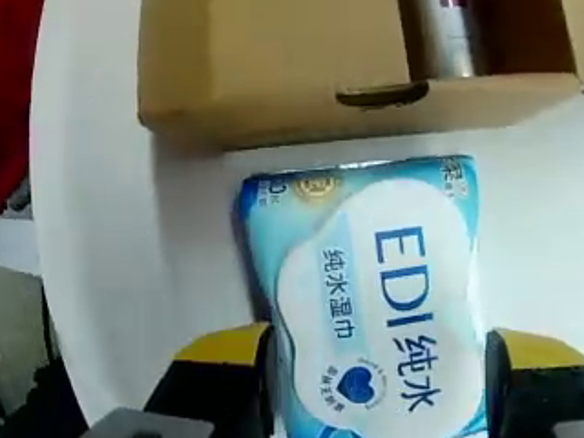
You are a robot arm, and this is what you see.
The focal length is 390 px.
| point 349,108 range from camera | 120 millimeters |
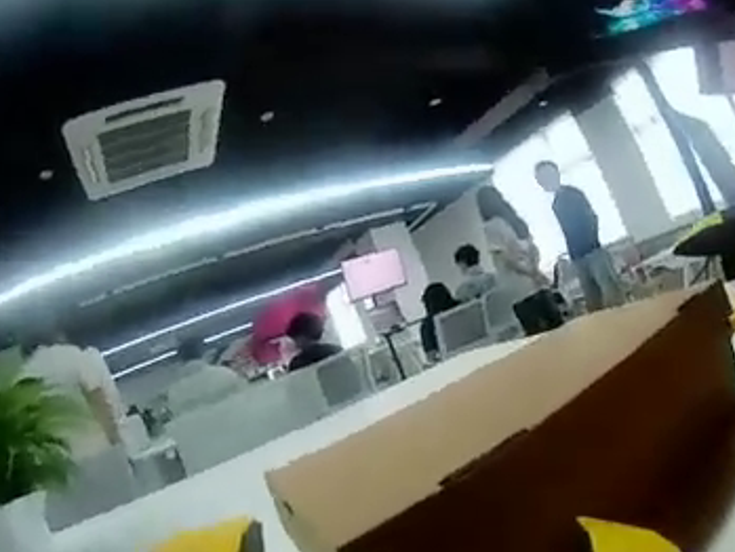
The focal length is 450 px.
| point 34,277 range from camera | 2962 millimeters |
